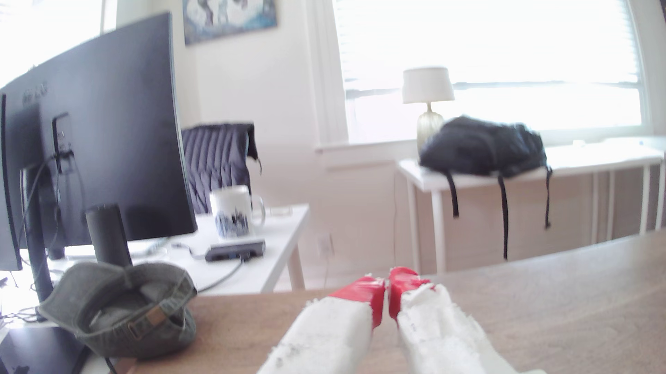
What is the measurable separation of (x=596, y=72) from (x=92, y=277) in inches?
86.15

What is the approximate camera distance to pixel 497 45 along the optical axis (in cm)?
173.2

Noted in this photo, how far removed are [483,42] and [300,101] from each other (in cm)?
86.5

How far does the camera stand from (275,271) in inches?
31.12

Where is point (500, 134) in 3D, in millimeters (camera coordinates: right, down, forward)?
(471, -193, 1262)

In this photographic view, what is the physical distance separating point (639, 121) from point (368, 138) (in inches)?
60.57

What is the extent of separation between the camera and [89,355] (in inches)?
16.67

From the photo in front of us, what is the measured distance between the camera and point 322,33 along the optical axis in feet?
5.642

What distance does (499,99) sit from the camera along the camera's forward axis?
1786 mm

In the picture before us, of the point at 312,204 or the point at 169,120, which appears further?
the point at 312,204

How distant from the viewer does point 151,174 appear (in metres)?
0.621

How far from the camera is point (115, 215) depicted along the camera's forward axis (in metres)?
0.577

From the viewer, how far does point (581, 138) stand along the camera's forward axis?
181.3 cm

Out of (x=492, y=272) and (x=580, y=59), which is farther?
(x=580, y=59)

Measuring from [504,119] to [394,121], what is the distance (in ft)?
1.681

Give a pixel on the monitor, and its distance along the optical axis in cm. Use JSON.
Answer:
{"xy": [97, 118], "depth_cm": 59.5}

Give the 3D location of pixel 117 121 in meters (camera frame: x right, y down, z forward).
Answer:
(-0.381, -0.122, 0.597)

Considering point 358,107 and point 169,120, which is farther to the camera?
point 358,107
